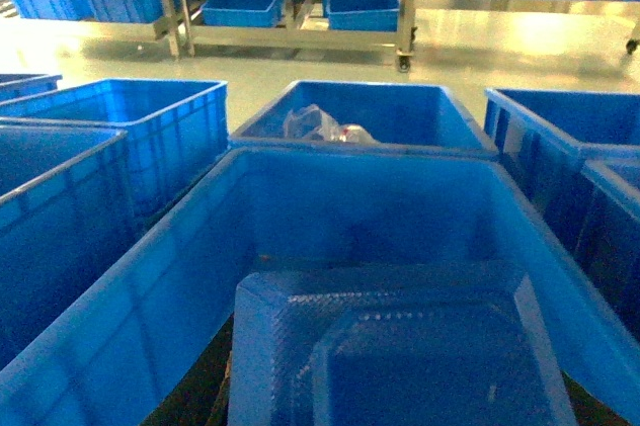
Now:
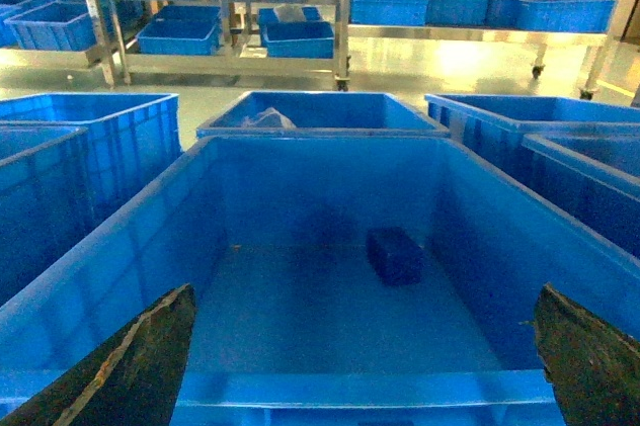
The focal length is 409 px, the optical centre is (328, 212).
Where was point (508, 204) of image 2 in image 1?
[544, 269]
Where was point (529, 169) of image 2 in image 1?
[587, 201]
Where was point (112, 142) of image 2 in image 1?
[155, 140]
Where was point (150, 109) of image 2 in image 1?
[195, 102]
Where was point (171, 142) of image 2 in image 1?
[218, 132]
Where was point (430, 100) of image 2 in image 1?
[490, 97]
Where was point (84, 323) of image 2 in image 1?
[67, 393]
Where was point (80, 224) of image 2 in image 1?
[118, 226]
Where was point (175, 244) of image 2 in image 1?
[187, 277]
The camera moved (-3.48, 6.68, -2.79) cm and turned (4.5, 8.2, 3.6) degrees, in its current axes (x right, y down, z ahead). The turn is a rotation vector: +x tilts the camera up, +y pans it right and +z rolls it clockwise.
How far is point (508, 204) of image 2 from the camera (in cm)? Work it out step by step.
In image 1: (544, 269)
Lens distortion: small
Corrected for the turn = (544, 269) rotated by (-4.5, -8.2, -3.6) degrees = (480, 286)
Shift in y = 286 − 204 = 82 px
Pixels from centre = 286 − 212 = 74 px
Depth = (focal length × move down − pixels from centre × move ahead) / shift = (409 × 6.68 − 74 × (-2.79)) / 82 = (2732.12 − (-206.46)) / 82 = 2938.58 / 82 = 35.8 cm
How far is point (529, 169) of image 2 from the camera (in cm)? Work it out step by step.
In image 1: (587, 201)
Lens distortion: small
Corrected for the turn = (587, 201) rotated by (-4.5, -8.2, -3.6) degrees = (511, 220)
Shift in y = 220 − 169 = 51 px
Pixels from centre = 220 − 212 = 8 px
Depth = (focal length × move down − pixels from centre × move ahead) / shift = (409 × 6.68 − 8 × (-2.79)) / 51 = (2732.12 − (-22.32)) / 51 = 2754.44 / 51 = 54.0 cm
